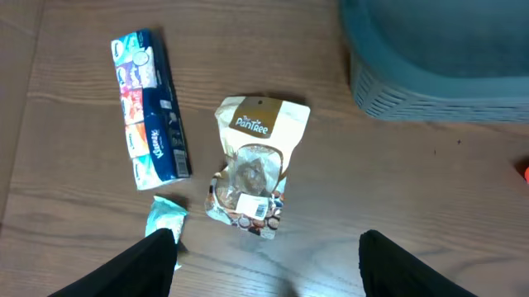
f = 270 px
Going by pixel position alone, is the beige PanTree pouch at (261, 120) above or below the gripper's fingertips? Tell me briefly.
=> The beige PanTree pouch at (261, 120) appears above the gripper's fingertips in the photo.
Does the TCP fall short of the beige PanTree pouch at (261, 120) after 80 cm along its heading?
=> Nope.
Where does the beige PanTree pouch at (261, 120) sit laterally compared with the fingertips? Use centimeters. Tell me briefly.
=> Roughly 0.8 cm left.
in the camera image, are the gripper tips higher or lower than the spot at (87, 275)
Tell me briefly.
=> The gripper tips are higher in the camera image.
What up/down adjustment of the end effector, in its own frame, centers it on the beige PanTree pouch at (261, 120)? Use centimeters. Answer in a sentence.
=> Move 7.0 cm down.
